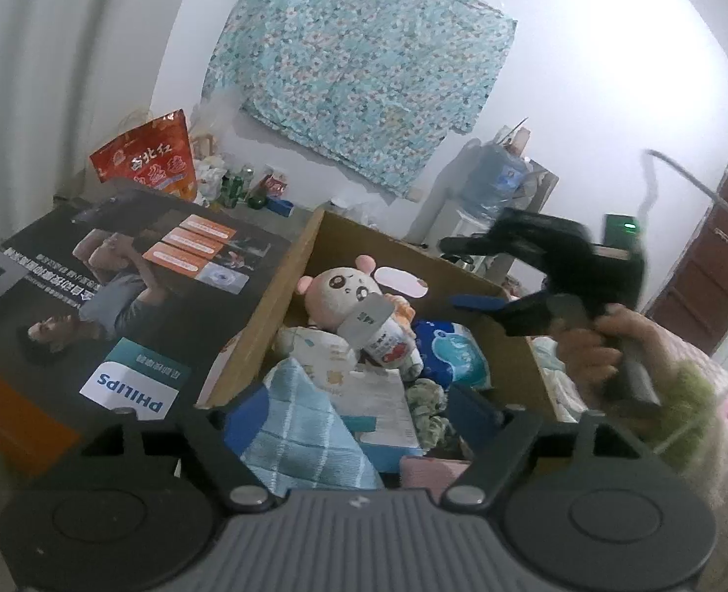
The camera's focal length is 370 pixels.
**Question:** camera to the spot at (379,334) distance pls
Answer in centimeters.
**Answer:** 37.5 centimetres

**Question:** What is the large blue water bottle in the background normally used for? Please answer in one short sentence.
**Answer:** It is normally used to store and supply drinking water.

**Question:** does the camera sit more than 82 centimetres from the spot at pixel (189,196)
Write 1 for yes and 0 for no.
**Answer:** 1

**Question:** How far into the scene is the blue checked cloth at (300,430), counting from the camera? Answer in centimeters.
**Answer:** 24.9 centimetres

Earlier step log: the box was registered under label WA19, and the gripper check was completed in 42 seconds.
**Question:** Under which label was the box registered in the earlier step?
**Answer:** Label WA19

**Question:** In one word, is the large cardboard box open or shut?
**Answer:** Open

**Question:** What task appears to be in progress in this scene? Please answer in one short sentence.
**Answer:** Assorted items appear to be being placed into or taken out of a cardboard box with hand-held grippers.

